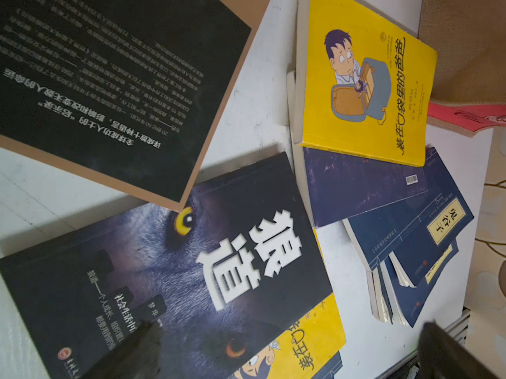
Q: In the camera's view, which direction should the gripper travel to reach the yellow label at [443, 224], right or left?
A: right
Q: Sliding a ruler held flat across the picture from its bottom edge upward, which of the yellow label at [443, 224] or the dark book at [79, 58] does the ruler reach first?
A: the yellow label
Q: If this photo were flipped horizontally, which side would the yellow label at [443, 224] be on, right or left?
A: left
Q: If you spun the picture half a turn, which of the yellow label at [443, 224] or the dark book at [79, 58] would sit higher in the frame?
A: the yellow label
